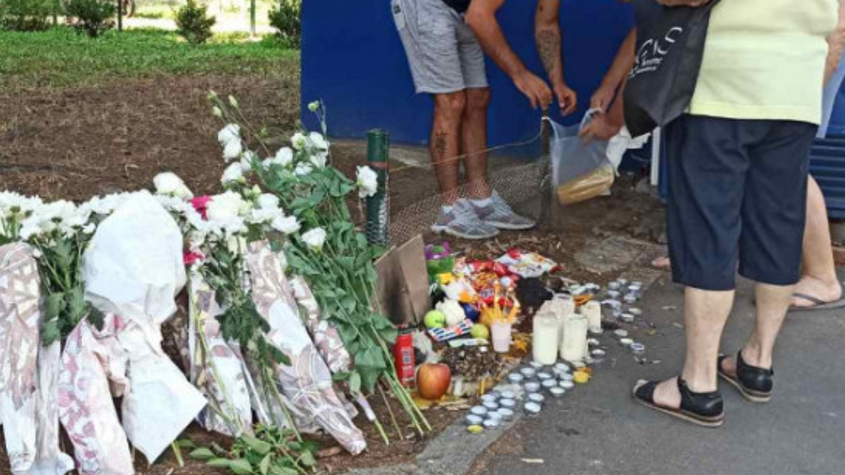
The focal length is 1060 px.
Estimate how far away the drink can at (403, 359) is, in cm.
355.1
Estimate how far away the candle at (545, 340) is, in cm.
381.4
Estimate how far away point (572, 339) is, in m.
3.850
